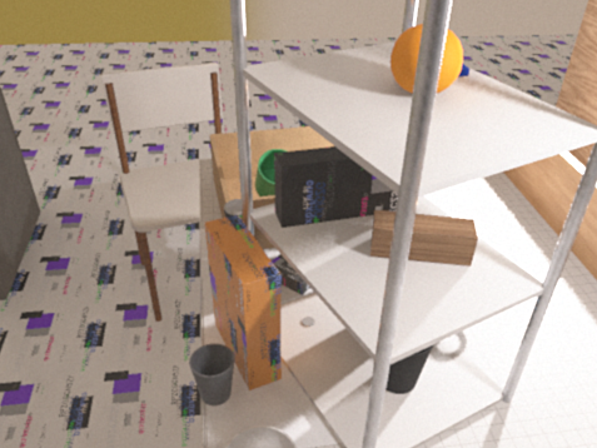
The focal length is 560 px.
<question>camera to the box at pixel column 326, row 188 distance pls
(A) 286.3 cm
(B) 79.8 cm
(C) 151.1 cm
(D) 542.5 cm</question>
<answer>B</answer>
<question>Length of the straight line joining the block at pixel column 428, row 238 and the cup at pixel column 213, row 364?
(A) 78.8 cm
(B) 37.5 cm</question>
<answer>B</answer>
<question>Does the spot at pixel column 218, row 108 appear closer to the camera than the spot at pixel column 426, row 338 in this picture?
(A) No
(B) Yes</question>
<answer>A</answer>
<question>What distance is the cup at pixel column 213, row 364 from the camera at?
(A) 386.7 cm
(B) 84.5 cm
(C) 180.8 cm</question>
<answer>B</answer>
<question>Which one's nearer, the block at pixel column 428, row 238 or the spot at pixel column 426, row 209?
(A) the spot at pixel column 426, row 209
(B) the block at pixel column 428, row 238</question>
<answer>B</answer>
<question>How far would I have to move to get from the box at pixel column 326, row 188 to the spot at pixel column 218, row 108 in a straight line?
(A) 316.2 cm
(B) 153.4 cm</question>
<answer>B</answer>
